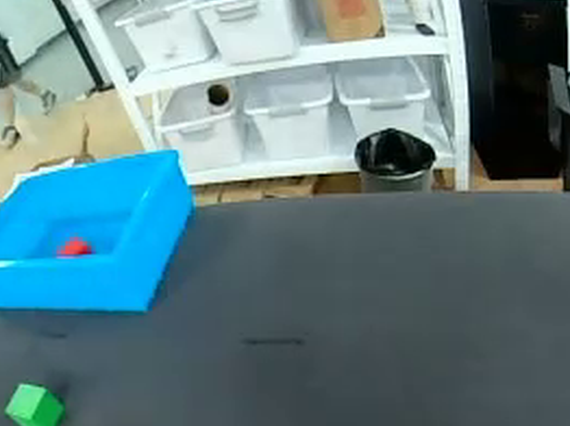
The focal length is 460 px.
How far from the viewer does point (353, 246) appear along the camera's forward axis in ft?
1.34

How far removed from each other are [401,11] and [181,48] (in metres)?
0.73

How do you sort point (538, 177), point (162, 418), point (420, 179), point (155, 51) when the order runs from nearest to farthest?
point (162, 418) → point (420, 179) → point (155, 51) → point (538, 177)

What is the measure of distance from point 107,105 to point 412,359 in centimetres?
320.2

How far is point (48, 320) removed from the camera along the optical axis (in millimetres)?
405

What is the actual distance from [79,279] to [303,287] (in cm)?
19.4

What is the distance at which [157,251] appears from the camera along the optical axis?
1.366 feet

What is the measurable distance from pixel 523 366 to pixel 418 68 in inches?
56.04

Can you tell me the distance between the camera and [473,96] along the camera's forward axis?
1.65 m

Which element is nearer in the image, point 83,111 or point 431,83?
point 431,83

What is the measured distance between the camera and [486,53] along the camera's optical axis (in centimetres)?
140.7

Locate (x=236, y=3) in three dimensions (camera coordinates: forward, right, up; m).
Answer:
(1.232, -0.103, 0.609)

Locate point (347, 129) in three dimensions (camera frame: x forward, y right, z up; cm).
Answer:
(161.5, 22.7, 29.9)

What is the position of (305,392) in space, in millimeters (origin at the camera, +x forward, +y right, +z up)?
(300, 18, -121)

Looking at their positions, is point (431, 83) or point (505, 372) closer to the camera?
point (505, 372)

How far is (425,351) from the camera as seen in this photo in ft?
1.01

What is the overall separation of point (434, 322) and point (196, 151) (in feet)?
4.71

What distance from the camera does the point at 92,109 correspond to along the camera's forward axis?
3.08m

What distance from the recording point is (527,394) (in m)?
0.27

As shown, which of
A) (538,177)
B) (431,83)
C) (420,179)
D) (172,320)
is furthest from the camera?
(431,83)

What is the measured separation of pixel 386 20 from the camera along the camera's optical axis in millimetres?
1416

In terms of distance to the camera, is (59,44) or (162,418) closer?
(162,418)

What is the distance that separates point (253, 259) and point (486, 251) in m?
0.21
